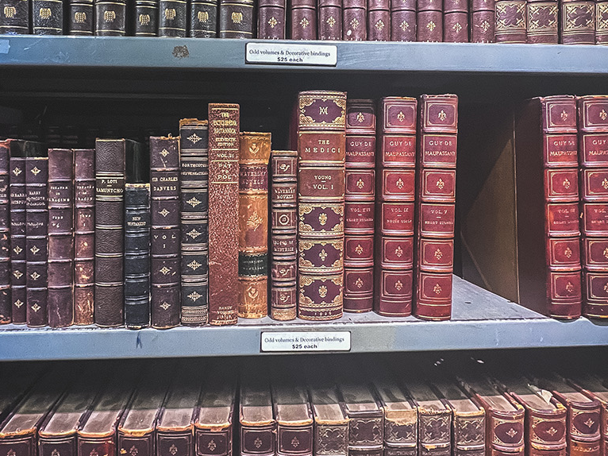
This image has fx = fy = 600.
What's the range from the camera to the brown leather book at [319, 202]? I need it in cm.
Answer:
56.9
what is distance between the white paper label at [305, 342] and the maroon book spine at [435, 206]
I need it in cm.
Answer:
17.8
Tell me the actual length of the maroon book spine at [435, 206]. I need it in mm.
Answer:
213
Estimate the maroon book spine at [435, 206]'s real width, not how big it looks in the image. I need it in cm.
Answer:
3.5
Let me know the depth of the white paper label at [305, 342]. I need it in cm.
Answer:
54.7
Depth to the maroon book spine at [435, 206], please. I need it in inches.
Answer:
22.6
